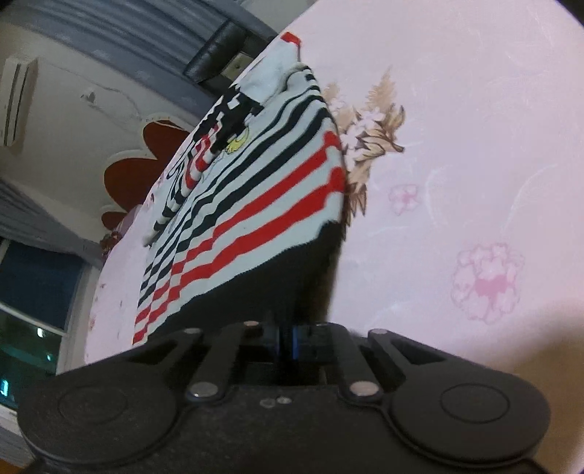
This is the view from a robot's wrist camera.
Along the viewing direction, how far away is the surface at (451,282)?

It's roughly 0.086 m from the lens.

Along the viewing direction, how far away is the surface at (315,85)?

It's roughly 0.235 m from the lens.

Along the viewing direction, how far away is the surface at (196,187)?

It's roughly 0.388 m from the lens.

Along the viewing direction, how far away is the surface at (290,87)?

It's roughly 0.266 m from the lens.

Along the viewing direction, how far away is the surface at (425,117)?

It's roughly 0.120 m from the lens.

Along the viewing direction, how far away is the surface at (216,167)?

It's roughly 0.347 m from the lens.

